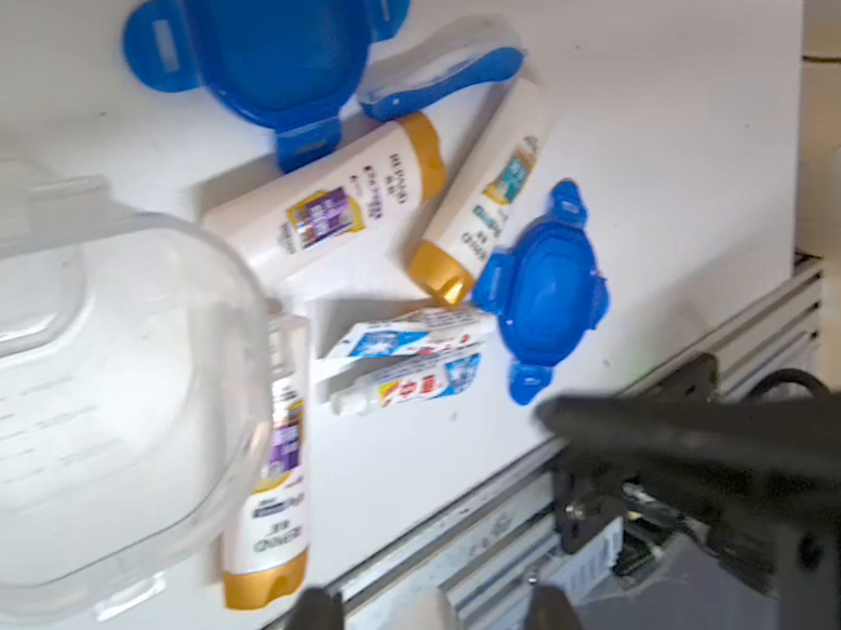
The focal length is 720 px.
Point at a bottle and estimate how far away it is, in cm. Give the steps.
Pixel: (299, 217)
Endpoints: (237, 250), (439, 149)
Apparent span = √((439 − 237)² + (250 − 149)²) = 226 px
Real span ≈ 10.3 cm
Depth = focal length × real span / apparent span = 720 × 10.3 / 226 = 32.8 cm
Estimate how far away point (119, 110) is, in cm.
27.1
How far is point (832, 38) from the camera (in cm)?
66.5
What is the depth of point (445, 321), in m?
0.383
